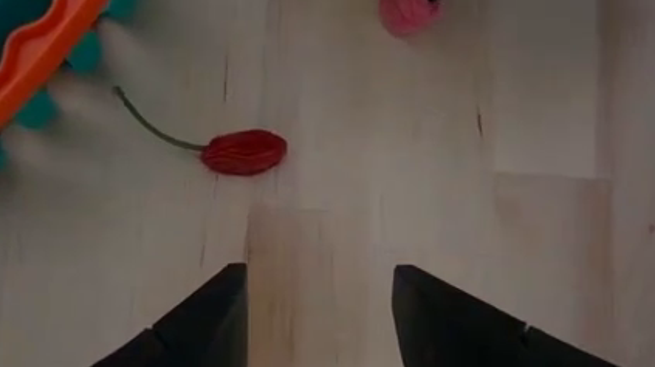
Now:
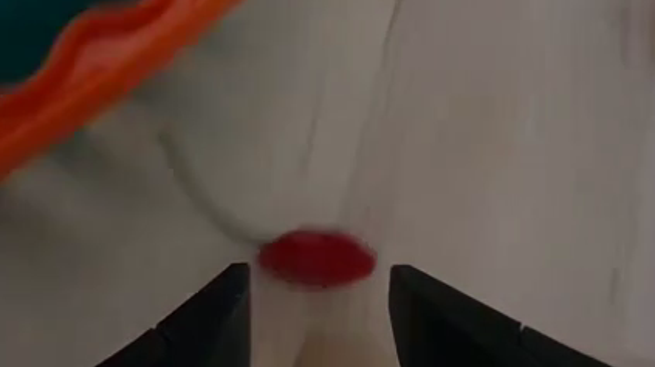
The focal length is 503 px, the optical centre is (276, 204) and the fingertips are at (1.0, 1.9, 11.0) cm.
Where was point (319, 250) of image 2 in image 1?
[246, 145]
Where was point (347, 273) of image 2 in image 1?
[270, 159]
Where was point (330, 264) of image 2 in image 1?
[256, 155]
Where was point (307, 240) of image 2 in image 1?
[233, 140]
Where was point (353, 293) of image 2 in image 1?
[279, 173]
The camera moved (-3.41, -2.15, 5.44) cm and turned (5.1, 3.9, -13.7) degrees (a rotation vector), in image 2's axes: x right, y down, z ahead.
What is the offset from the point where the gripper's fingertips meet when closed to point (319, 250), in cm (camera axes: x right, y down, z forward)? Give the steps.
Same point in image 1: (246, 145)
Lens distortion: small
Without the rotation = (246, 145) rotated by (-5.1, -3.9, 13.7) degrees = (222, 180)
Shift in x = 222 - 319 = -97 px
Pixels from centre = 222 - 276 = -54 px
Depth = (focal length * move right - pixels from centre * move ahead) / shift = (503 * (-3.41) - (-54) * 5.44) / (-97) = (-1715.23 - (-293.76)) / (-97) = -1421.47 / (-97) = 14.7 cm
Right of the camera = (x - centre x) * depth / focal length = (319 - 276) * 14.7 / 503 = 1.3 cm
Down from the camera = (y - centre y) * depth / focal length = (250 - 204) * 14.7 / 503 = 1.3 cm
From the fingertips = (right, down, depth) - fingertips = (1.3, 1.3, 14.7) - (1.0, 1.9, 11.0) = (0.3, -0.6, 3.7) cm
Would the fingertips close on that exact spot? no
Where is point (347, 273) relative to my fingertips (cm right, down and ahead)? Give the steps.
Same point in image 1: (270, 159)
Lens distortion: small
Without the rotation = (270, 159) rotated by (-5.1, -3.9, 13.7) degrees = (242, 199)
Shift in x = 242 - 347 = -105 px
Pixels from centre = 242 - 276 = -34 px
Depth = (focal length * move right - pixels from centre * move ahead) / shift = (503 * (-3.41) - (-34) * 5.44) / (-105) = (-1715.23 - (-184.96)) / (-105) = -1530.27 / (-105) = 14.6 cm
Right of the camera = (x - centre x) * depth / focal length = (347 - 276) * 14.6 / 503 = 2.1 cm
Down from the camera = (y - centre y) * depth / focal length = (273 - 204) * 14.6 / 503 = 2.0 cm
From the fingertips = (right, down, depth) - fingertips = (2.1, 2.0, 14.6) - (1.0, 1.9, 11.0) = (1.1, 0.1, 3.6) cm
Would the fingertips close on that exact spot? no
